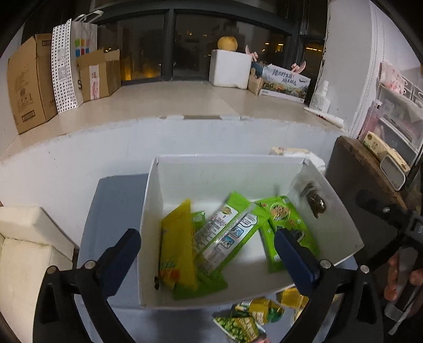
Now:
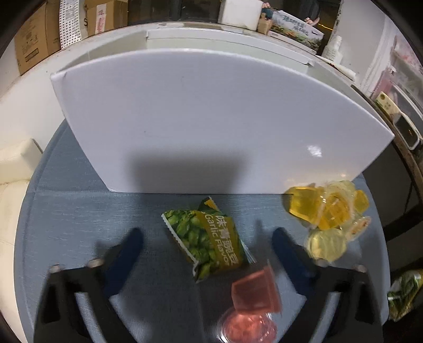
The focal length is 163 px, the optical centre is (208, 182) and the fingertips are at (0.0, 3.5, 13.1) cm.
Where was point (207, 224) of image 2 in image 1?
[241, 325]
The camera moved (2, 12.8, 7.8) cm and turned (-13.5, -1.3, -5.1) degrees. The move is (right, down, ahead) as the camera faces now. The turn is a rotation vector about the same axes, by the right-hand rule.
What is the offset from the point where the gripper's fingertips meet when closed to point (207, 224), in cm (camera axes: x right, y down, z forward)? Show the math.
Match in image 1: (241, 325)
Lens distortion: too large to triangulate
Depth ≈ 11.3 cm
Right of the camera = (x - centre x) · depth / focal length = (207 - 208) · 11.3 / 163 = -0.1 cm
Down from the camera = (y - centre y) · depth / focal length = (224 - 182) · 11.3 / 163 = 2.9 cm
From the fingertips = (right, down, depth) - fingertips = (-0.1, 2.9, 11.3) - (0.0, 3.5, 13.1) = (-0.1, -0.6, -1.8) cm
If I closed now, would that point be between the fingertips? yes
